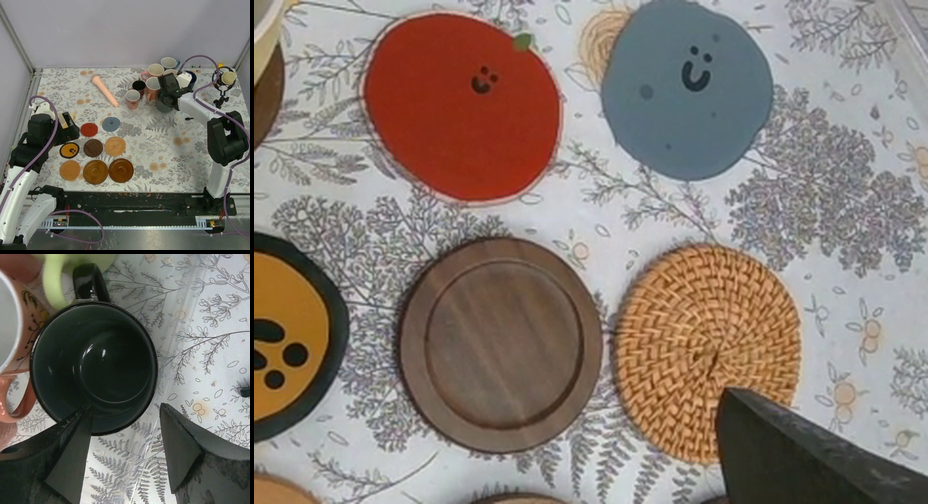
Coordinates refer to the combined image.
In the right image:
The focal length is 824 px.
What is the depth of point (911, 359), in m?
0.416
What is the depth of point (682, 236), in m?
0.378
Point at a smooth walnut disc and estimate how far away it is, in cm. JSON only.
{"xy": [501, 342], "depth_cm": 34.2}
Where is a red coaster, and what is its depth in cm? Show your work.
Position in the image: (461, 102)
Opposite edges: (368, 61), (554, 154)
Apparent size = √((554 - 368)² + (154 - 61)²) = 208 px
Actual size ≈ 8.7 cm
Depth = focal length × actual size / apparent size = 824 × 8.7 / 208 = 34.5 cm
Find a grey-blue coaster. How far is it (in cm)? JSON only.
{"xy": [686, 88], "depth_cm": 37.9}
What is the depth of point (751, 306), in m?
0.381
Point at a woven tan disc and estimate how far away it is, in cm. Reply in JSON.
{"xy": [707, 327], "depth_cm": 37.3}
